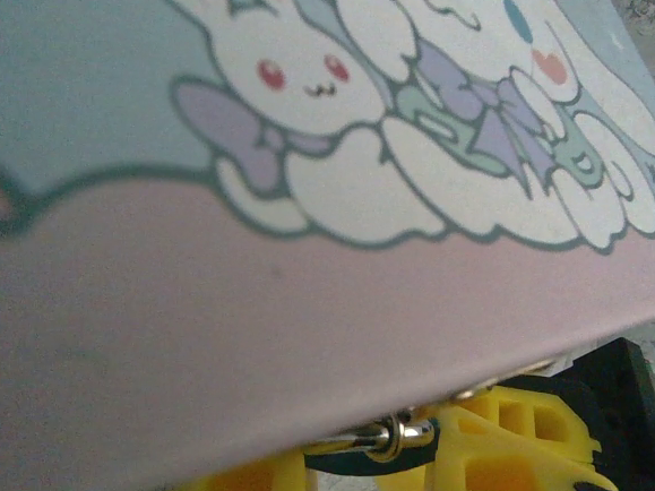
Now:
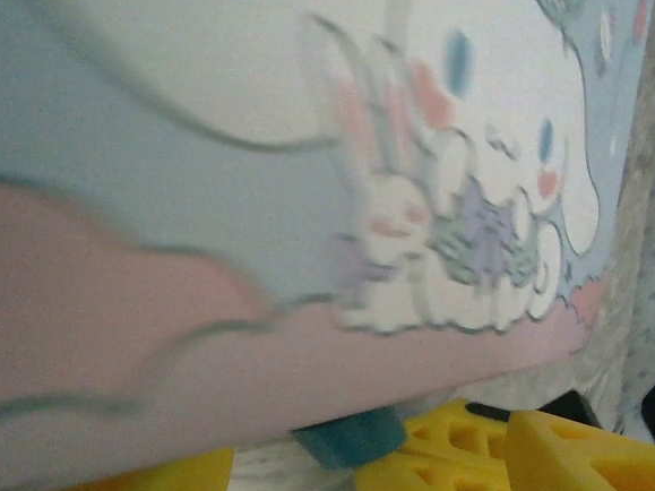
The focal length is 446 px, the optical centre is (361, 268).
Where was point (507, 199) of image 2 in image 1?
moved
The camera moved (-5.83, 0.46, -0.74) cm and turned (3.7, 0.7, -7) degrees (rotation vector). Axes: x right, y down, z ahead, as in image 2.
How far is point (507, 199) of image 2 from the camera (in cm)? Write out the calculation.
In image 1: it moved, so can't triangulate
Estimated depth ≈ 7.8 cm
